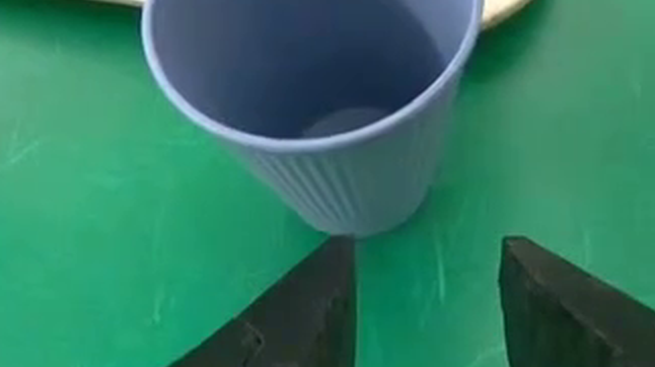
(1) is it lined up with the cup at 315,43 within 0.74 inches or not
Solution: No.
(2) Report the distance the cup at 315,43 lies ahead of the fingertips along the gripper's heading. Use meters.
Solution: 0.127 meters.
